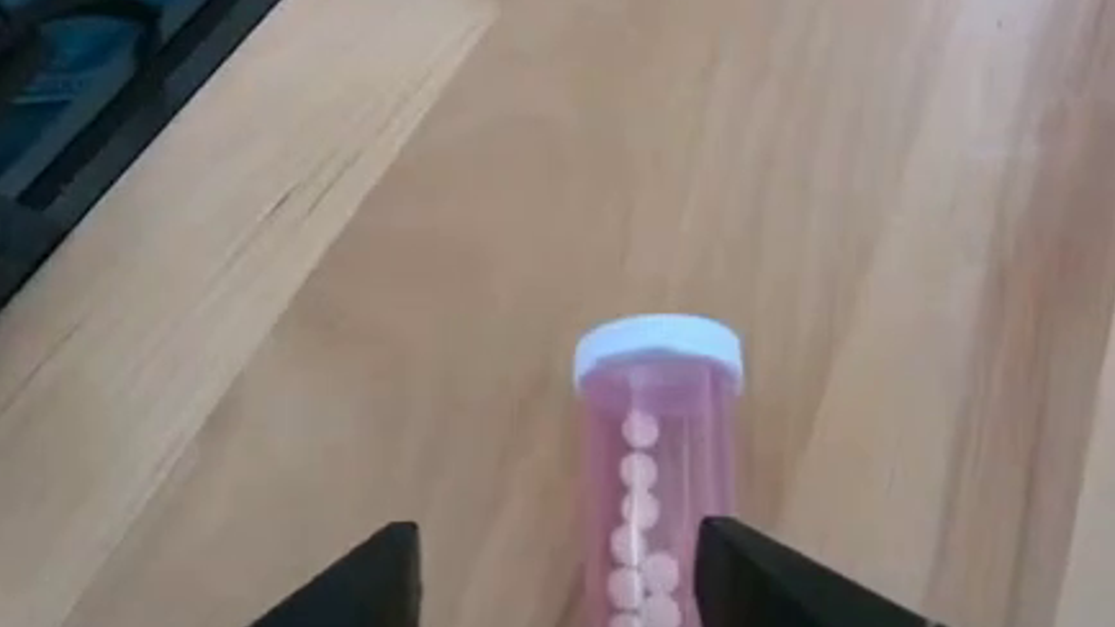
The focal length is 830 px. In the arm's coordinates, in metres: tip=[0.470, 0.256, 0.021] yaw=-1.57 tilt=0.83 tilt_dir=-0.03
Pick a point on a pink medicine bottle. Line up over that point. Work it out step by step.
Pink medicine bottle: pixel (658, 574)
Spot straight below the gripper: (538, 599)
Gap right in the picture ~ 0.019 m
Gap up in the picture ~ 0.002 m
Picture right, in the arm's axes = (cos(yaw), sin(yaw)) = (cos(-1.57), sin(-1.57)) = (0.001, -1.000)
Picture up, in the arm's axes = (-sin(yaw), cos(yaw)) = (1.000, 0.001)
Move = gap right * picture right + gap up * picture up = 0.019 * (0.001, -1.000) + 0.002 * (1.000, 0.001) = (0.002, -0.019) m
New position = tip + move = (0.470, 0.256) + (0.002, -0.019) = (0.472, 0.237) m
Distance to move = sqrt(0.002**2 + (-0.019)**2) = 0.019 m
Lined up to begin with (within 0.02 m)? 0.019 < 0.02, so yes
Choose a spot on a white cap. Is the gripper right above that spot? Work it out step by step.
White cap: pixel (658, 348)
Spot straight below the gripper: (538, 599)
Gap right in the picture ~ 0.017 m
Gap up in the picture ~ 0.031 m
Picture right, in the arm's axes = (cos(yaw), sin(yaw)) = (cos(-1.57), sin(-1.57)) = (0.001, -1.000)
Picture up, in the arm's axes = (-sin(yaw), cos(yaw)) = (1.000, 0.001)
Move = gap right * picture right + gap up * picture up = 0.017 * (0.001, -1.000) + 0.031 * (1.000, 0.001) = (0.031, -0.017) m
New position = tip + move = (0.470, 0.256) + (0.031, -0.017) = (0.501, 0.239) m
Distance to move = sqrt(0.031**2 + (-0.017)**2) = 0.035 m
Lined up (within 0.02 m)? 0.035 >= 0.02, so no
